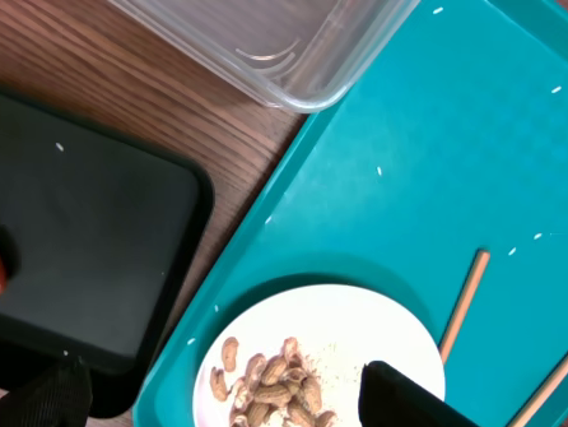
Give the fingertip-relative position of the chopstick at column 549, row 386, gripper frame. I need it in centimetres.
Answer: 26.0 right; 18.5 down; 17.0 forward
